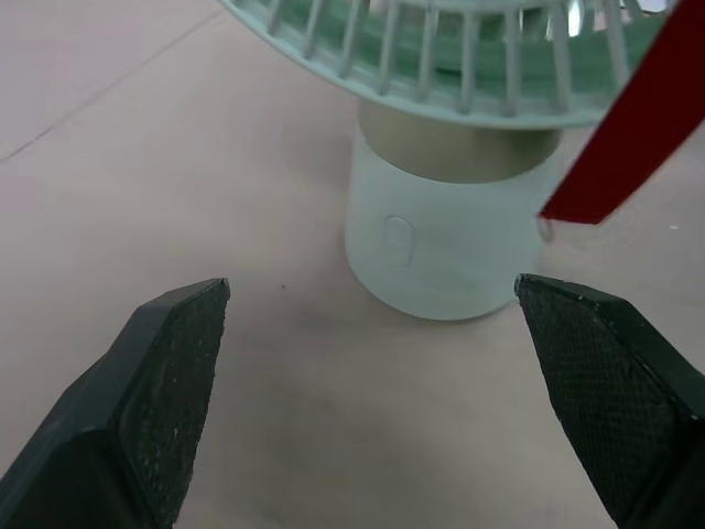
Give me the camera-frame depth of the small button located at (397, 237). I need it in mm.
Approx. 145 millimetres.
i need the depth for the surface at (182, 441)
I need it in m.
Approx. 0.071 metres.
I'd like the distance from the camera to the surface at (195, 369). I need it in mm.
Approx. 78 millimetres.
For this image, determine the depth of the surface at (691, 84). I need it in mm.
Approx. 66 millimetres.
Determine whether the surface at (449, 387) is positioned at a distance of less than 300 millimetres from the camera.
Yes.
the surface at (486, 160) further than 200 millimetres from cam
No.
